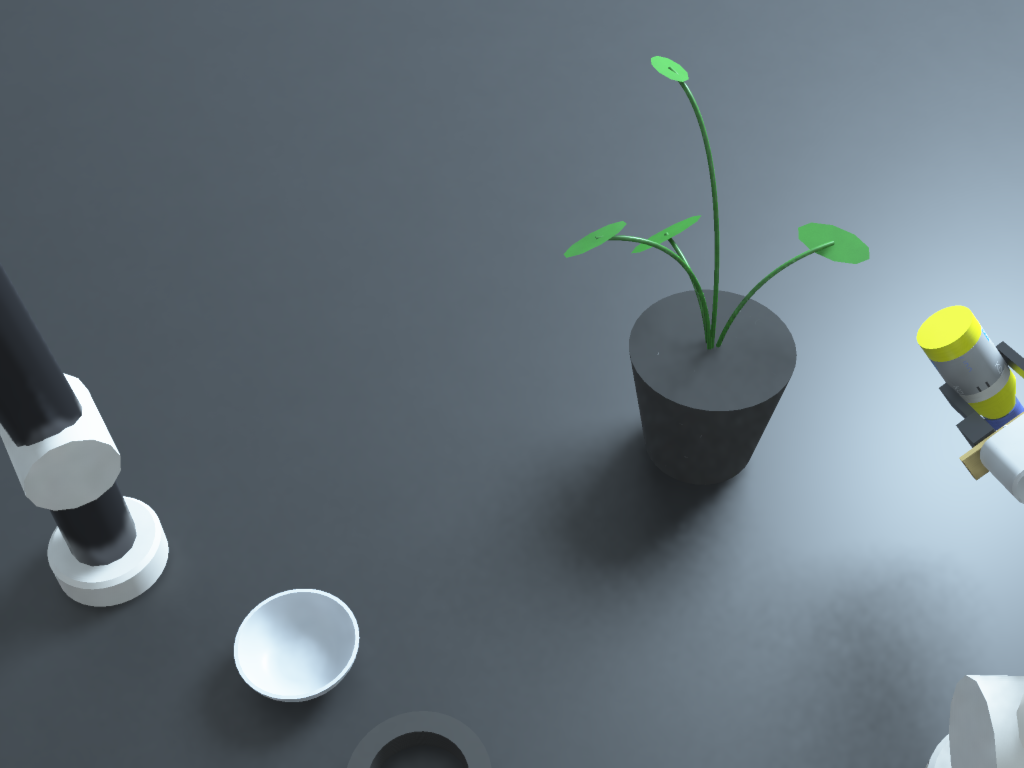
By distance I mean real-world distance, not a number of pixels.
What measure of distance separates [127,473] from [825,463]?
0.640 metres

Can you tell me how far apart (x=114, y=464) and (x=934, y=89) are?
42.26 inches

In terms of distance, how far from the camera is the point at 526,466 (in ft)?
3.755

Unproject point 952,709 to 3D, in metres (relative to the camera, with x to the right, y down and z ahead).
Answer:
(0.309, 0.229, 0.878)

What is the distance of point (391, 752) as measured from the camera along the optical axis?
3.140 ft

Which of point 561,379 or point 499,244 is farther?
point 499,244

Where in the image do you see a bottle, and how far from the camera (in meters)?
(970, 364), 0.961 meters

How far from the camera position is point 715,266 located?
100.1 centimetres

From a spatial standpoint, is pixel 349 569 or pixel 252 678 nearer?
pixel 252 678

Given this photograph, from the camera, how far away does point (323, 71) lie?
1565mm

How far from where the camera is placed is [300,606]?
103.0 centimetres

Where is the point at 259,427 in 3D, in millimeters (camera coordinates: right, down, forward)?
(-239, 41, 1182)

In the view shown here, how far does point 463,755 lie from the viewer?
0.937 m

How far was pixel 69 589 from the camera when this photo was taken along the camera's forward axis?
104.1cm

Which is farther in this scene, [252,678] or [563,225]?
[563,225]

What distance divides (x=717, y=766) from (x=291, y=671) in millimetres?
344

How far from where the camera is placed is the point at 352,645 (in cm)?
100.2

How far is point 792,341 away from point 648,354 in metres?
0.124
